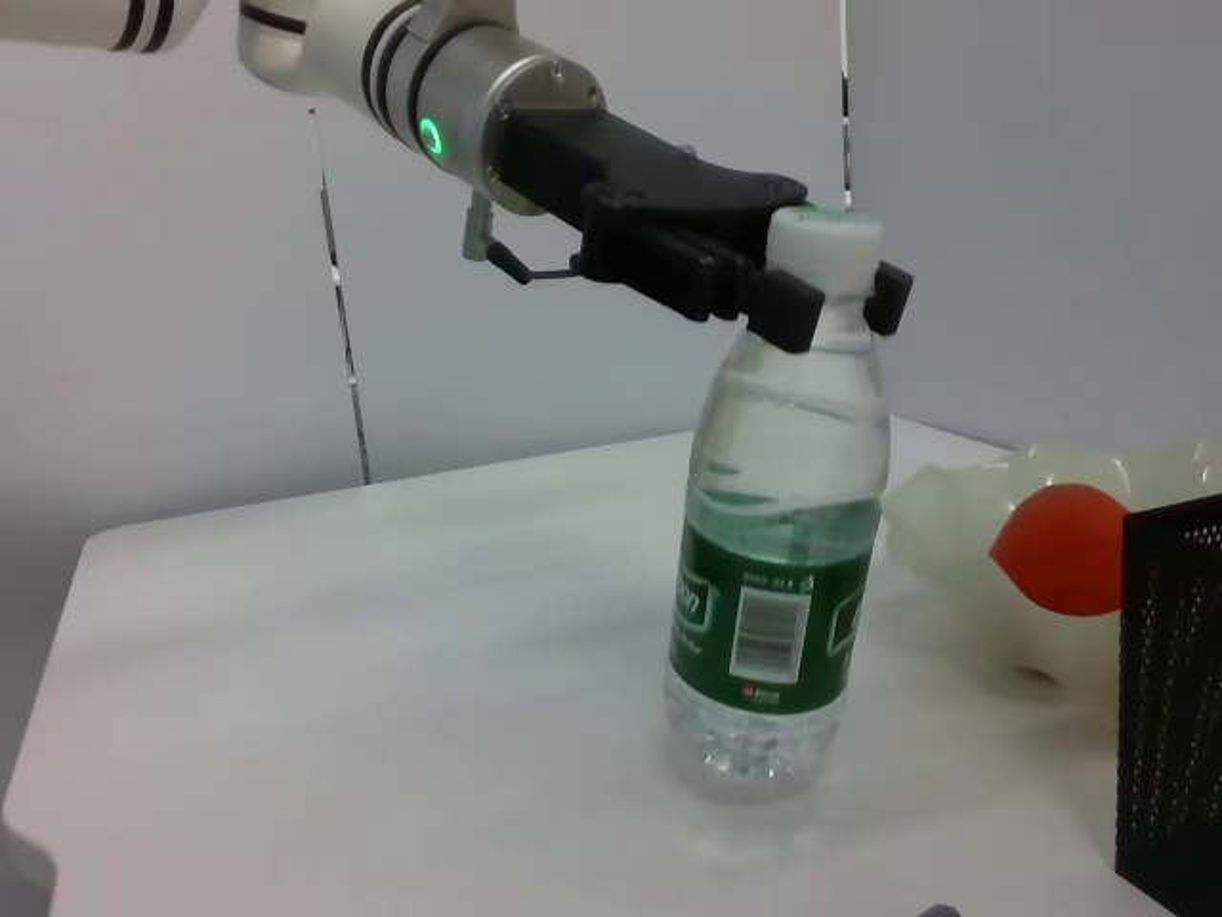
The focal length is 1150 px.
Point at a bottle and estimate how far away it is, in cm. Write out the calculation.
Pixel: (791, 453)
Endpoints: (688, 487), (877, 521)
Span in pixels = √((877 − 688)² + (521 − 487)²) = 192 px
Physical span ≈ 5.9 cm
Depth = focal length × physical span ÷ span in pixels = 1150 × 5.9 ÷ 192 = 35.3 cm
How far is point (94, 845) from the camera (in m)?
0.405
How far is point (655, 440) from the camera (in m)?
0.920
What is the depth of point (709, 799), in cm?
40.1
